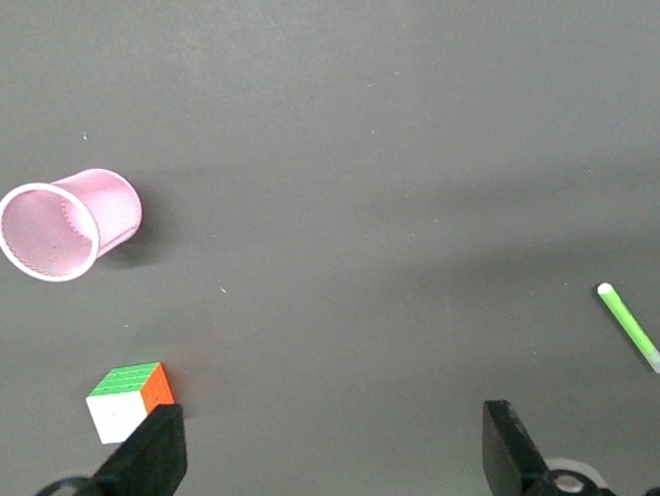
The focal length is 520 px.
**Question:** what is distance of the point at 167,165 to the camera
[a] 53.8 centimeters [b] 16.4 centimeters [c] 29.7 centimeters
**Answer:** [a] 53.8 centimeters

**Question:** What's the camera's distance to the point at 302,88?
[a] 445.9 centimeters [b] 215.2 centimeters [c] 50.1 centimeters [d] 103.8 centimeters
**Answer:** [c] 50.1 centimeters

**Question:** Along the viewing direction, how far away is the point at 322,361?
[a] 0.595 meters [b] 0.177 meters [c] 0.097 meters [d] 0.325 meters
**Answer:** [a] 0.595 meters

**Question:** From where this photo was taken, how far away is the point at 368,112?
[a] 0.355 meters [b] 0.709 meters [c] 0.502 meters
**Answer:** [c] 0.502 meters

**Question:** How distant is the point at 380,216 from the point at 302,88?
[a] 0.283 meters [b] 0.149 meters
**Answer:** [b] 0.149 meters

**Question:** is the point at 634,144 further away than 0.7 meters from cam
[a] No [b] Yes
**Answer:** [a] No

